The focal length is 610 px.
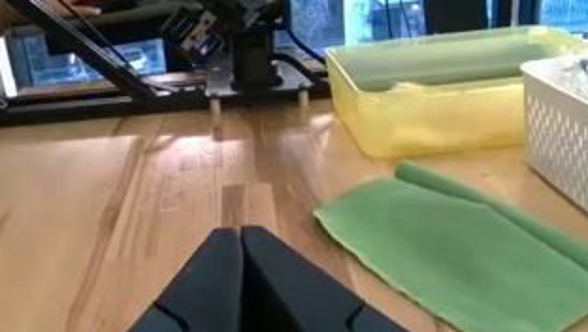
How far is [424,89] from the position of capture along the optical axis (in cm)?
64.6

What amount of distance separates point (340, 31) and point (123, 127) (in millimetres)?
3004

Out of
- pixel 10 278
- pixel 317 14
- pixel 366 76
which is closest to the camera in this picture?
pixel 10 278

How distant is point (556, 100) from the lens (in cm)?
48.3

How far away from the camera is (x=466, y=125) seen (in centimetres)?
59.5

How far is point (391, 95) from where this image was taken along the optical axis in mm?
583

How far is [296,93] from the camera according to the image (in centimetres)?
74.1

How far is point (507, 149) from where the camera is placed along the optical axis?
0.592 m

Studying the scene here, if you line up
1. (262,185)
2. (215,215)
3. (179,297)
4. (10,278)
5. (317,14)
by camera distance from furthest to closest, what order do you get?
(317,14) > (262,185) > (215,215) > (10,278) > (179,297)

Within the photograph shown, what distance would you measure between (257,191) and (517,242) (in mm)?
208

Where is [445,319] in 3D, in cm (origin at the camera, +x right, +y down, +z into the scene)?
(8.5, 8.8, 37.6)

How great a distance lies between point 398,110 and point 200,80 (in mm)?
305

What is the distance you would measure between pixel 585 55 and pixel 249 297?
1.749 feet

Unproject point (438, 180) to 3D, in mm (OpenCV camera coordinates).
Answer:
(109, 10, 504)

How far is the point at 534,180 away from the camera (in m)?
0.535

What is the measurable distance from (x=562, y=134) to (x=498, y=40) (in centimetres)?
29.7

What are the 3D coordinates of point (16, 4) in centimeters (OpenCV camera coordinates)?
(-32.9, -19.2, 67.6)

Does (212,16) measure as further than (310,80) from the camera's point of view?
No

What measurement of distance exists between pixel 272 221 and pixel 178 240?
0.076m

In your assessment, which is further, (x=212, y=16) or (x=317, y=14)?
(x=317, y=14)

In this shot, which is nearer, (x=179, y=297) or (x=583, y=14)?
(x=179, y=297)

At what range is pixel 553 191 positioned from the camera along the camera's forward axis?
516 millimetres

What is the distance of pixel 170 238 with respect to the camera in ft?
1.543
